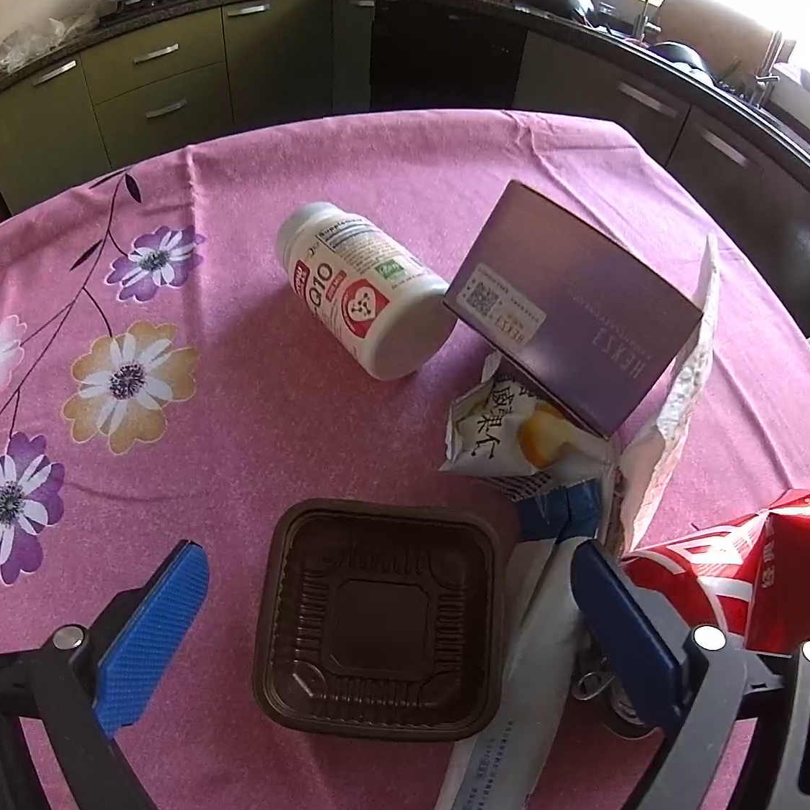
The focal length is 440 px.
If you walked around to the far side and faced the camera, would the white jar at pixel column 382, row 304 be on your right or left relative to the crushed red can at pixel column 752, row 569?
Right
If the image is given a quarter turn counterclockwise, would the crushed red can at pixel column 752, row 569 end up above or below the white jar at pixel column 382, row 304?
Above
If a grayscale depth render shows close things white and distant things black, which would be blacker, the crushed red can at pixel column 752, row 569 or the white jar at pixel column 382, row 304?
The white jar
